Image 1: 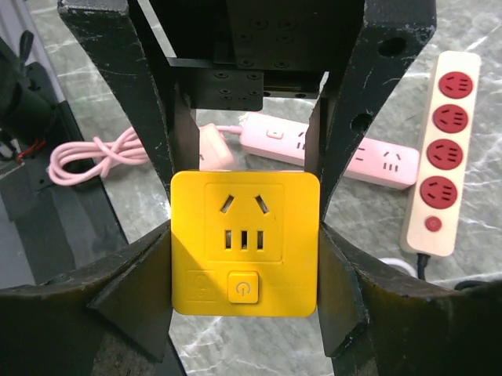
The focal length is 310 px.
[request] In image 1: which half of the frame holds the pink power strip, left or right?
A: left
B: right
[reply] B
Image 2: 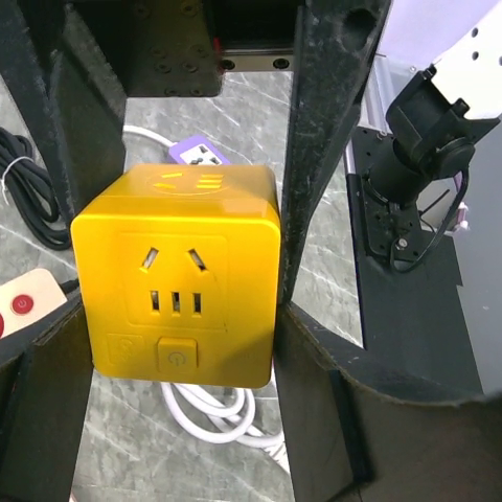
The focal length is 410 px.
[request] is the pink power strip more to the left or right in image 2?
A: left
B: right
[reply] A
